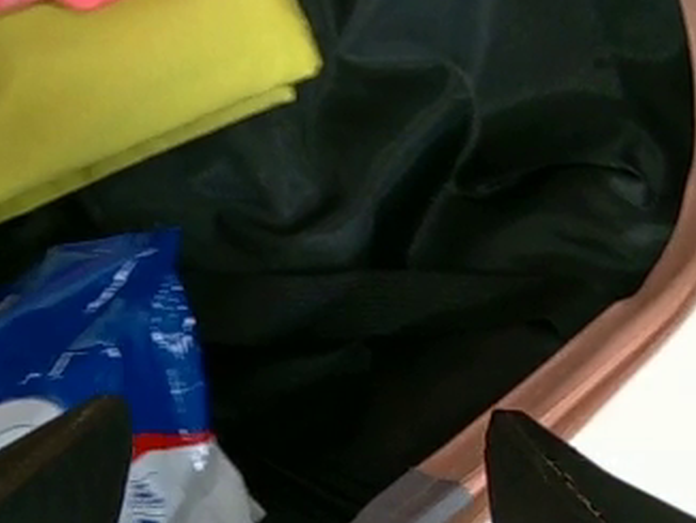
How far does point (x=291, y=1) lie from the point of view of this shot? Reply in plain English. Looking through the camera, point (x=291, y=1) is about 25.8 cm away.
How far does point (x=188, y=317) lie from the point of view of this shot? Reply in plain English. Looking through the camera, point (x=188, y=317) is about 22.0 cm away.
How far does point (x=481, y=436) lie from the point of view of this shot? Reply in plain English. Looking through the camera, point (x=481, y=436) is about 22.6 cm away.
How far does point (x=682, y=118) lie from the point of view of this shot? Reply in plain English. Looking through the camera, point (x=682, y=118) is about 29.1 cm away.
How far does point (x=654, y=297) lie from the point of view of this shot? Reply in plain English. Looking through the camera, point (x=654, y=297) is about 25.7 cm away.
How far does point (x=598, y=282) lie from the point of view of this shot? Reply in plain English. Looking through the camera, point (x=598, y=282) is about 26.8 cm away.
